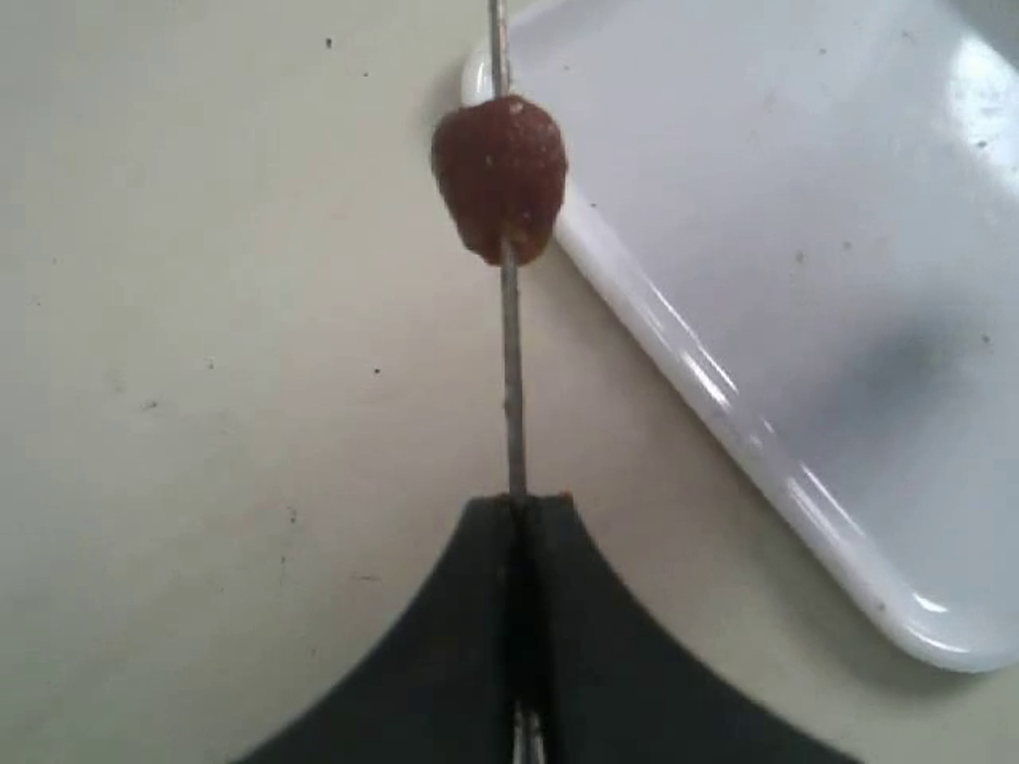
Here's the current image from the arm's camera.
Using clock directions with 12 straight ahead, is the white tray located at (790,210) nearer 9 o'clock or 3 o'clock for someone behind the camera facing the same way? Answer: 3 o'clock.
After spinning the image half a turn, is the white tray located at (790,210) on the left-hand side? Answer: Yes.
